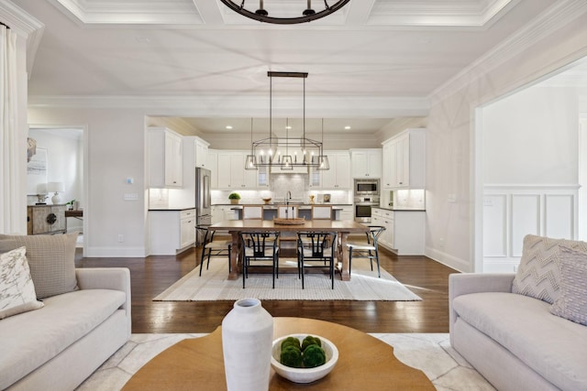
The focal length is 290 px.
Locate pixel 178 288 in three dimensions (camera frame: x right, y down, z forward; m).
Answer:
(-1.40, 1.14, 3.53)

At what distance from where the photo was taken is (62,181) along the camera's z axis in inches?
324

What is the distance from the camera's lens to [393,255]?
551cm

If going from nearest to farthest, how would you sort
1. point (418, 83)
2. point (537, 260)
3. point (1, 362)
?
point (1, 362) → point (537, 260) → point (418, 83)

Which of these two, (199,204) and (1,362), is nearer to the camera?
(1,362)

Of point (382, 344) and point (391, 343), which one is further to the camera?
point (391, 343)

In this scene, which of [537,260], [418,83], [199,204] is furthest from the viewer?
[199,204]

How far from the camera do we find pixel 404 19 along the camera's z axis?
3.01m

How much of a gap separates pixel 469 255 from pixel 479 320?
2.71m

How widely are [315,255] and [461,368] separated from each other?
218cm

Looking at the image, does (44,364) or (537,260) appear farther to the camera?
(537,260)

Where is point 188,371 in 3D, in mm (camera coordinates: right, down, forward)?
(-421, 706, 1167)

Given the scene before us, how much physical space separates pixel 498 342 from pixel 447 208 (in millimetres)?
3446

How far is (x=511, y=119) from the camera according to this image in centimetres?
418

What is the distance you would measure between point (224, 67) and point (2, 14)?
2192 mm

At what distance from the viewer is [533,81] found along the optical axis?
3117 mm

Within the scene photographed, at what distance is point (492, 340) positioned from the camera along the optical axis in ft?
5.68

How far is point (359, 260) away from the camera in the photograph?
511cm

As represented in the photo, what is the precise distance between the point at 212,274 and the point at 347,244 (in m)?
1.97

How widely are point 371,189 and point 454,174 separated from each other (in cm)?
364

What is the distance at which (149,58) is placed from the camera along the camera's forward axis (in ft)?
12.4

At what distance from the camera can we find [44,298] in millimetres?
1897

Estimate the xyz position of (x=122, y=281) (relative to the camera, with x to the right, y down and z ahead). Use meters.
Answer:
(-1.28, 0.65, 2.18)
